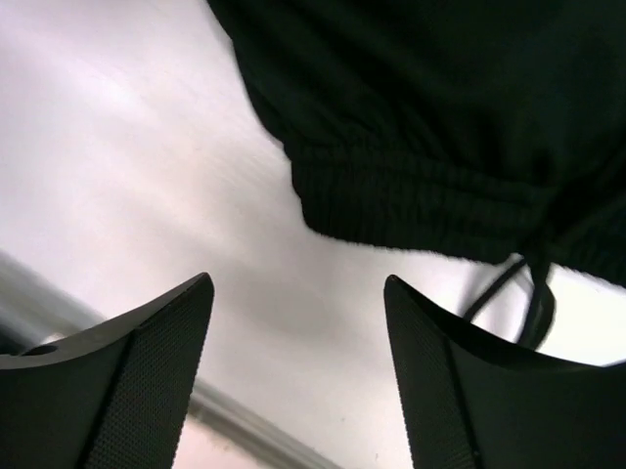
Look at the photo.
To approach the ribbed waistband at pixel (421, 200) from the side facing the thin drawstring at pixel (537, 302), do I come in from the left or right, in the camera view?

Right.

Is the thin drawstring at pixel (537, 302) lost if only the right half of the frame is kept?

No.

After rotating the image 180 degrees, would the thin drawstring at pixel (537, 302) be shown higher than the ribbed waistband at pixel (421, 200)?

Yes.

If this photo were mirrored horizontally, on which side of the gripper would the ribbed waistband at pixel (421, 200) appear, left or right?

Left.

